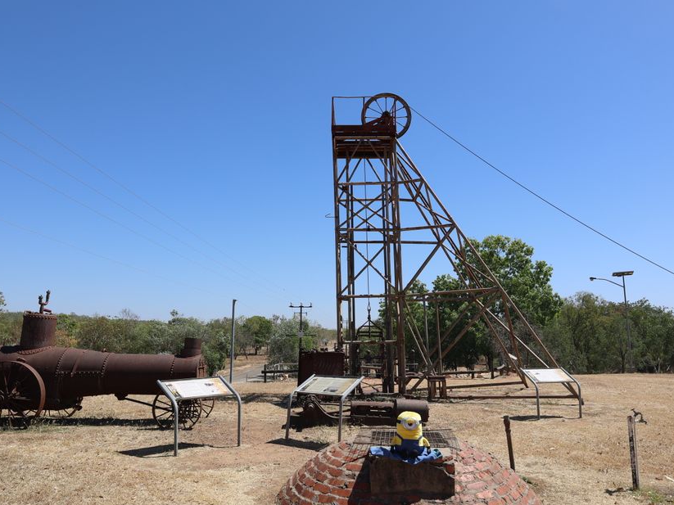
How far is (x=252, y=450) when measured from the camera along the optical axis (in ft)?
35.2

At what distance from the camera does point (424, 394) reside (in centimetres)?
2066

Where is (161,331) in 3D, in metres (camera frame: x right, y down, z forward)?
(-18.99, 8.64, 53.04)

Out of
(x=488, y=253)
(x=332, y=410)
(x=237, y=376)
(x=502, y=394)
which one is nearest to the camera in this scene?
(x=332, y=410)

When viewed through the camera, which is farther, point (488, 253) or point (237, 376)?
point (237, 376)

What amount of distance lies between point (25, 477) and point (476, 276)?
15660mm

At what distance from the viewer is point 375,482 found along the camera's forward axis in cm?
587

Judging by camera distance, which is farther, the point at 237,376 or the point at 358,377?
the point at 237,376

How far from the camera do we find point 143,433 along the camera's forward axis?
1284 cm

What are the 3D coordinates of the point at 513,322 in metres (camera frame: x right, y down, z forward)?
(14.25, 5.67, 38.42)

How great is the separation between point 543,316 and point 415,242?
22673 millimetres

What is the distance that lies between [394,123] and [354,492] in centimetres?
1669

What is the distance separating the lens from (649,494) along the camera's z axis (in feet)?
24.2

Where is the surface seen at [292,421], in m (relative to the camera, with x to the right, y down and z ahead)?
(-1.27, 4.92, 14.06)

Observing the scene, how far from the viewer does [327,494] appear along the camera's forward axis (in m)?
6.19

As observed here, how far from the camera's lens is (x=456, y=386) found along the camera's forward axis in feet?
62.1

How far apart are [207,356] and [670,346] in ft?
150

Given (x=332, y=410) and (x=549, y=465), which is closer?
(x=549, y=465)

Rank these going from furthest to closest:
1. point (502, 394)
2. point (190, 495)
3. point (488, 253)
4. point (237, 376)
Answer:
point (237, 376)
point (488, 253)
point (502, 394)
point (190, 495)

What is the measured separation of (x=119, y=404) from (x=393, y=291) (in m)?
11.2

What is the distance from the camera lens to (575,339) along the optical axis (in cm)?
4626

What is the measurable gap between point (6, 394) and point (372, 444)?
448 inches

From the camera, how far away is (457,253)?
18868 millimetres
